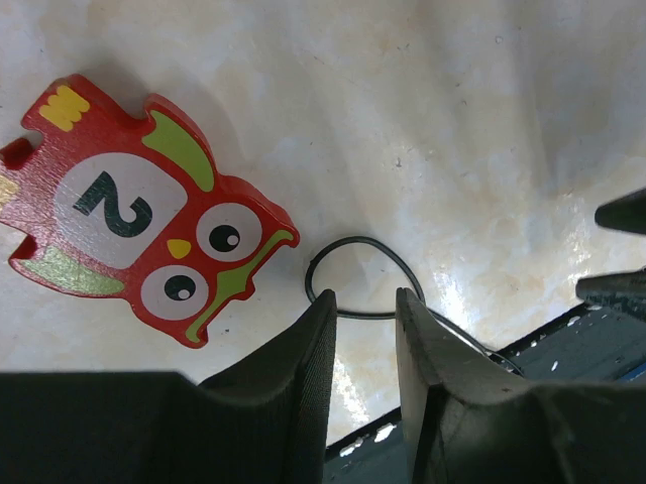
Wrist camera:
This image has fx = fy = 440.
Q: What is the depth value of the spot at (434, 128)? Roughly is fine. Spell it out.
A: Fifteen centimetres.
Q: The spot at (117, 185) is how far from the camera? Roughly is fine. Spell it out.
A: Eleven centimetres.
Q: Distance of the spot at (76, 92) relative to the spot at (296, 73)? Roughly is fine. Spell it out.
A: Six centimetres.
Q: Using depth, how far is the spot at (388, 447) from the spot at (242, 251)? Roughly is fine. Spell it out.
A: Thirteen centimetres.
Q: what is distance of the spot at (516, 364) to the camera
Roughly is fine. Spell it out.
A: Twenty-one centimetres.
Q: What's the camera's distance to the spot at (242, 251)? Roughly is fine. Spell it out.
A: Thirteen centimetres.
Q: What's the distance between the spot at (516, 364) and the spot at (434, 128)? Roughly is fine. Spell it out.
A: Thirteen centimetres.
